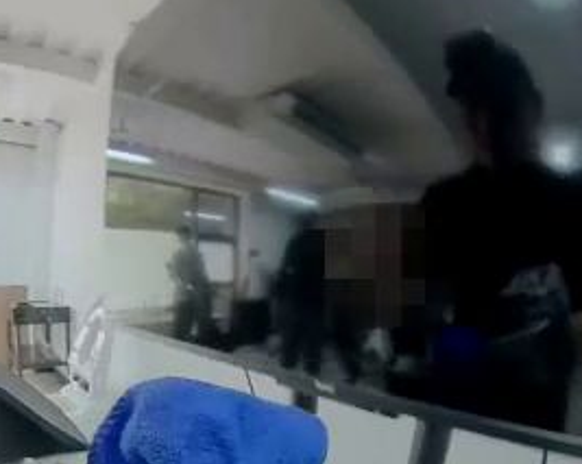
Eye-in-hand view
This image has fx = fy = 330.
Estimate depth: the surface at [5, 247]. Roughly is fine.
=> About 3.0 m.
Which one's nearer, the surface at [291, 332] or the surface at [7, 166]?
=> The surface at [291, 332] is closest.
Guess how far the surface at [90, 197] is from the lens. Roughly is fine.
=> Approximately 2.3 m.
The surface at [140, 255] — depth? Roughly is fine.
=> I'd estimate 0.6 m.
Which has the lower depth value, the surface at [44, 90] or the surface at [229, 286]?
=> The surface at [229, 286], it seems.
